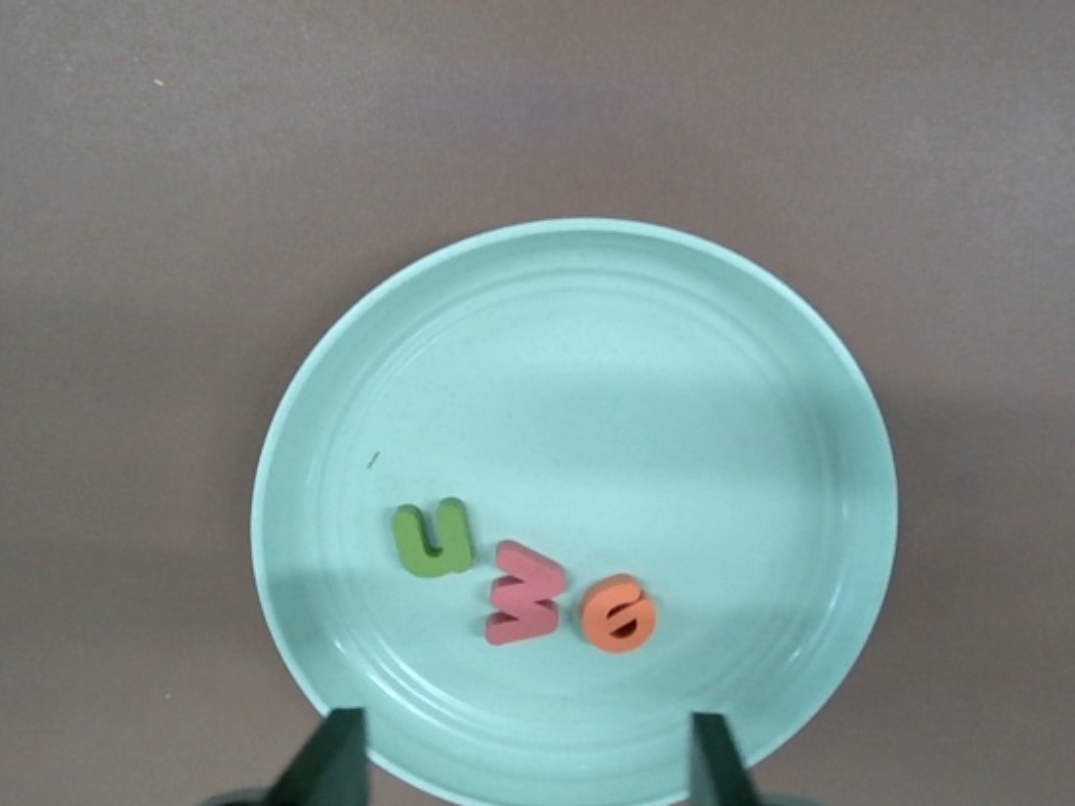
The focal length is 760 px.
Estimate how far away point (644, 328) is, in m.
0.231
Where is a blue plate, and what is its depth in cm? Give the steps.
Pixel: (637, 408)
Opposite edges: (286, 658), (861, 377)
Size in the image = sqrt((861 - 286)^2 + (658 - 377)^2) = 640 px
True size: about 19.6 cm
Distance from the camera = focal length * true size / size in the image = 760 * 19.6 / 640 = 23.3 cm
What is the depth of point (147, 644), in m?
0.260
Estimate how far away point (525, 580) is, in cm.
25.2
